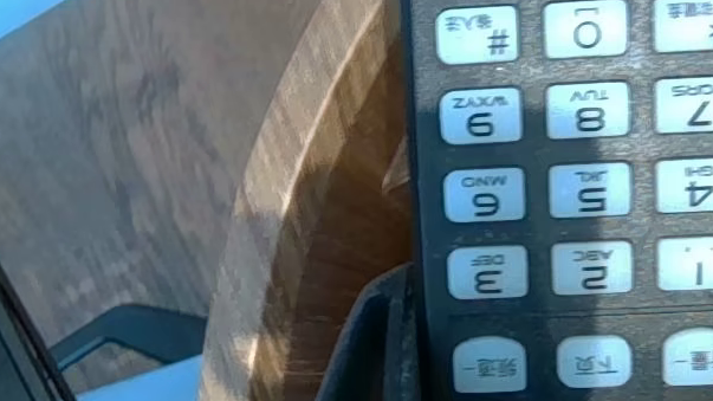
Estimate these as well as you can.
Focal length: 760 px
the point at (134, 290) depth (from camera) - 88.1 cm
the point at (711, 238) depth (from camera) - 9.1 cm
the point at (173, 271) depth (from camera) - 87.1 cm
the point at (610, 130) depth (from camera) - 9.3 cm
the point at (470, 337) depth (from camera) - 9.7 cm
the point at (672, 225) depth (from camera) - 9.1 cm
